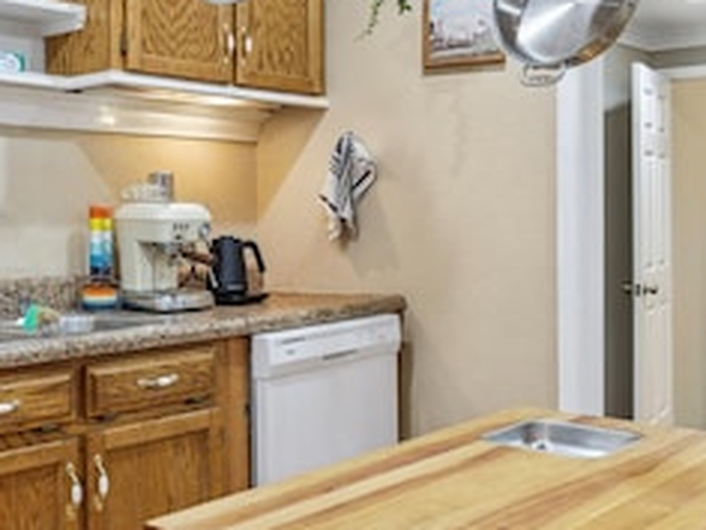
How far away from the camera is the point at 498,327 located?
321 cm

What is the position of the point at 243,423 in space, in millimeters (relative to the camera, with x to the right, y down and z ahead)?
(-307, 435, 2796)

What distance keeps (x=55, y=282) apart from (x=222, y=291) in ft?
1.66

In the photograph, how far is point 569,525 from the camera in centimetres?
131

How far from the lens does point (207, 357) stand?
267 centimetres

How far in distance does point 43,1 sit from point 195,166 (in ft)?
3.01

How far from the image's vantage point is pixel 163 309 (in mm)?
2893

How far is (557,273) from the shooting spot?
308cm

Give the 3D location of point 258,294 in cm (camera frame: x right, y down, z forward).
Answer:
(-31, 9, 324)

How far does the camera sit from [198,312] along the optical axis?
2905 mm

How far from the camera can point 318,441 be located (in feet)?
9.86

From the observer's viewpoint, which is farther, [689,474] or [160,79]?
[160,79]

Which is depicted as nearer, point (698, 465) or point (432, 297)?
point (698, 465)

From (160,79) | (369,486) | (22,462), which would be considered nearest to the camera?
(369,486)

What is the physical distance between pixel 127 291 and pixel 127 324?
355 millimetres

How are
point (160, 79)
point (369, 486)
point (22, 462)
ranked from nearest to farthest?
point (369, 486)
point (22, 462)
point (160, 79)

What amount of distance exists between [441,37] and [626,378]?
254 centimetres

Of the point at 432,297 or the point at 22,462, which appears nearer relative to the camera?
the point at 22,462

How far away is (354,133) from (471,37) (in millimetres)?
521

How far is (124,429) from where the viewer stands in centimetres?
244

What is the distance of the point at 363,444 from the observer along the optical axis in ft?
10.4

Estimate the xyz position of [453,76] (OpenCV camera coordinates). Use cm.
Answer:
(31, -60, 325)

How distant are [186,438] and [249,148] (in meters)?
1.40
